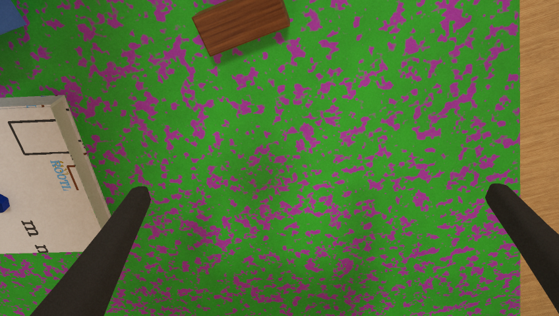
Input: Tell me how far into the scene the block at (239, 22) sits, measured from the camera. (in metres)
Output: The block at (239, 22) sits about 0.187 m away.
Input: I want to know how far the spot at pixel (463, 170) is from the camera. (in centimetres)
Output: I'd estimate 25.3 cm.
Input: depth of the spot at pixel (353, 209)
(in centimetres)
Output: Estimated at 27.4 cm.
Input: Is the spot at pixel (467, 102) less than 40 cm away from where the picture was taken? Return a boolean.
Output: True
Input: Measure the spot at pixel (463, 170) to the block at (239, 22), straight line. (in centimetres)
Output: Around 18.2 cm.
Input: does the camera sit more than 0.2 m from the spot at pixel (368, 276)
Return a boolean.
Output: True
